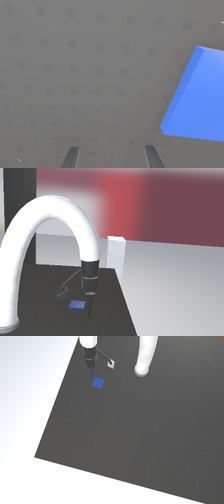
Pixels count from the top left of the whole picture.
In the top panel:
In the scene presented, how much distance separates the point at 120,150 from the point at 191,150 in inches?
2.31

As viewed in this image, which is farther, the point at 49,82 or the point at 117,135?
the point at 117,135

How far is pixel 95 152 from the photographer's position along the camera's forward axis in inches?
4.91

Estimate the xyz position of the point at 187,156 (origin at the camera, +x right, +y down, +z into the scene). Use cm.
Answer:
(6.4, 6.1, 13.0)

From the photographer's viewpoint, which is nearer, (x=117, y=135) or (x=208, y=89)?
(x=208, y=89)

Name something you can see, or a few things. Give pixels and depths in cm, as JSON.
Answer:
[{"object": "tile", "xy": [199, 98], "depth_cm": 9.2}]

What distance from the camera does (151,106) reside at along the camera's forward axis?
10.4 centimetres

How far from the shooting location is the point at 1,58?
0.085 metres

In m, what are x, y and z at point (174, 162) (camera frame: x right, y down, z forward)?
(0.055, 0.068, 0.134)

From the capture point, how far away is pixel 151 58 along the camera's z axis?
0.087 m

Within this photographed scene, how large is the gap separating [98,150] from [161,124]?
0.054m

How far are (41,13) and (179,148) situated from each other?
0.134 m

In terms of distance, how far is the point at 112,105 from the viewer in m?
0.102

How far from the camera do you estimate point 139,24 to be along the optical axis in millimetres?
78

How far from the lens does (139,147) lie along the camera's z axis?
0.404 ft

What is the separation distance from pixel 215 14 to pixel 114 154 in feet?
0.382

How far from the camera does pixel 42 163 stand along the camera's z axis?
0.427 ft
